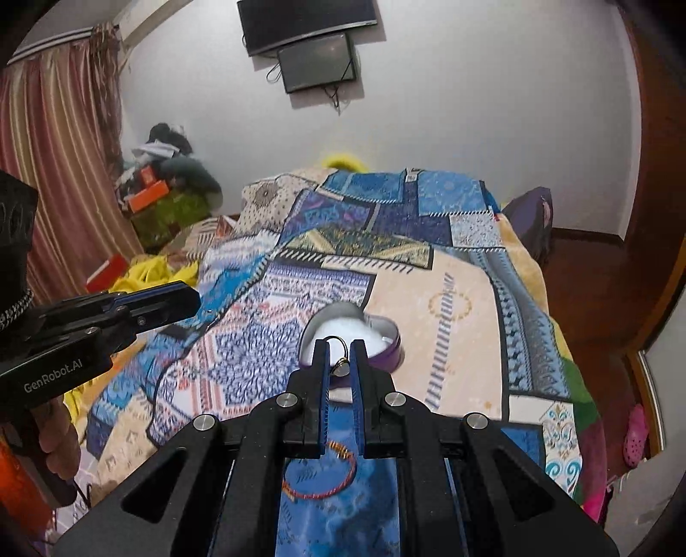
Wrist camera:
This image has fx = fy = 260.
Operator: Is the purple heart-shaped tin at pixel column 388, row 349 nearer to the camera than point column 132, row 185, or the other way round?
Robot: purple heart-shaped tin at pixel column 388, row 349
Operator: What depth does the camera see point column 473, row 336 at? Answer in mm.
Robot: 246
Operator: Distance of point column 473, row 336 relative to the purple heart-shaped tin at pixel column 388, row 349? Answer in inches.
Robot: 3.9
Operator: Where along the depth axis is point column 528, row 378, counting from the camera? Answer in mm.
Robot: 188
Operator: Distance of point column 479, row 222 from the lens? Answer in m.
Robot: 0.574
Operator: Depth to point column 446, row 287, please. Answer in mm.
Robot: 323
